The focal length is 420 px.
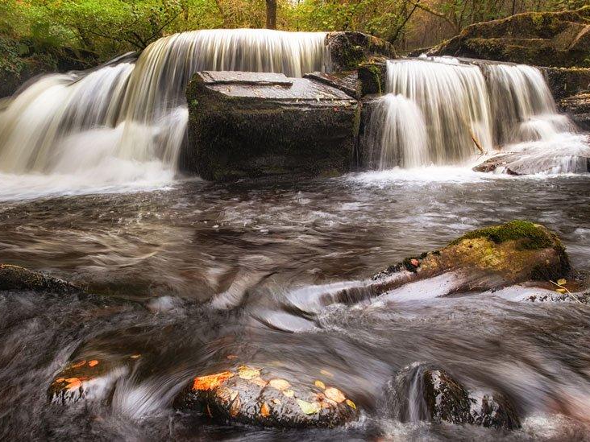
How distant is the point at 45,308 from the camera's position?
9.02ft

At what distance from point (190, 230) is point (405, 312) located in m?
2.91

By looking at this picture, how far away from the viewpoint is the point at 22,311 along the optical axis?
2.70m

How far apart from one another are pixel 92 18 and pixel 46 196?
7876 millimetres

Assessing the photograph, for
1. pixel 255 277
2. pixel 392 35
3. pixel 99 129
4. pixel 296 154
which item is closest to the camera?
pixel 255 277

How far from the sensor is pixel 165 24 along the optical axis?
13.2 meters

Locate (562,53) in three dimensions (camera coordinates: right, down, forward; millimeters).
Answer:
(8042, -5048, 13052)

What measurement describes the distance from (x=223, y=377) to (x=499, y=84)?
37.3 feet

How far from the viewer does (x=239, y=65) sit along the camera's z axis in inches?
403

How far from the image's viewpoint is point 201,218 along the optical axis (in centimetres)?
540

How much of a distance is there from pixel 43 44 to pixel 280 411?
14.7 metres

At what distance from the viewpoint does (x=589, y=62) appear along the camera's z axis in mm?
12960

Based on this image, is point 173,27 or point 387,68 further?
point 173,27

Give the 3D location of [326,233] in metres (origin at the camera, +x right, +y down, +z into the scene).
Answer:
(0.34, 0.14, 4.73)

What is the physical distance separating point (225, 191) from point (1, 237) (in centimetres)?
335

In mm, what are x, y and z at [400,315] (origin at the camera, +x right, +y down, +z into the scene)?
(682, 611, 2749)

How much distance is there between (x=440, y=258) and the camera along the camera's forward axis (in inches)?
124

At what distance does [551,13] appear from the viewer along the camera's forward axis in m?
13.7

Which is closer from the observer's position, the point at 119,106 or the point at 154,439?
the point at 154,439

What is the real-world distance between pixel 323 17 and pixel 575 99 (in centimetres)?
965

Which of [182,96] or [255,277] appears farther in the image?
[182,96]

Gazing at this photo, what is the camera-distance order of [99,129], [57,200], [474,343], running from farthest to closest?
[99,129] → [57,200] → [474,343]

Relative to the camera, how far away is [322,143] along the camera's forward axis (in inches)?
310
